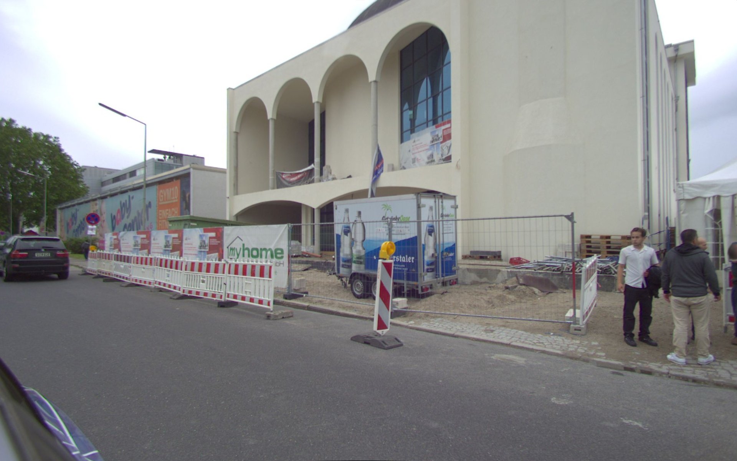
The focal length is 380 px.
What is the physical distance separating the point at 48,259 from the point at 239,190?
1376 centimetres

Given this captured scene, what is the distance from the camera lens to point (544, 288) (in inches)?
390

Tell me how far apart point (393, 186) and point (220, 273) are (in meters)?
9.61

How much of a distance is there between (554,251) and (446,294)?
15.7 feet

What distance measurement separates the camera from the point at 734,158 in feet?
33.1

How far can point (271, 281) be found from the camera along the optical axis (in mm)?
7787

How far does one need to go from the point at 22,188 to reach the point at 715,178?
83.8 m

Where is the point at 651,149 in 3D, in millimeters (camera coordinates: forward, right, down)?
(14618, 11002, -2968)

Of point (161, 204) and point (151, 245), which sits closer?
point (151, 245)

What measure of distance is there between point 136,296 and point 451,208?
30.1 feet

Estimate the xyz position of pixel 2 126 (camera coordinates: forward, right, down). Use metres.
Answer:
(62.68, -58.89, -16.28)

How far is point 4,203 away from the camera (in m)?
65.0

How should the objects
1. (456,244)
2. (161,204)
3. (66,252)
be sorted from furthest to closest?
(161,204) → (66,252) → (456,244)

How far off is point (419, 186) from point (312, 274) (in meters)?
5.79

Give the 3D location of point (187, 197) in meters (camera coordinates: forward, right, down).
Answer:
(31.22, -14.33, -2.49)

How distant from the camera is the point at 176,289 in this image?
10.7 m

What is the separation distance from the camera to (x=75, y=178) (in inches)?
2801

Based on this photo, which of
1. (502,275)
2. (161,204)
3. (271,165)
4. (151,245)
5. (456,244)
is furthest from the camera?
(161,204)

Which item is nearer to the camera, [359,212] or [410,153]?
[359,212]

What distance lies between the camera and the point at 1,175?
200 feet

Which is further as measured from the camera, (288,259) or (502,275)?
(502,275)

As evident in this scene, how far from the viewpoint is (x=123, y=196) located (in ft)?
137

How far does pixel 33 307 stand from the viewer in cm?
893
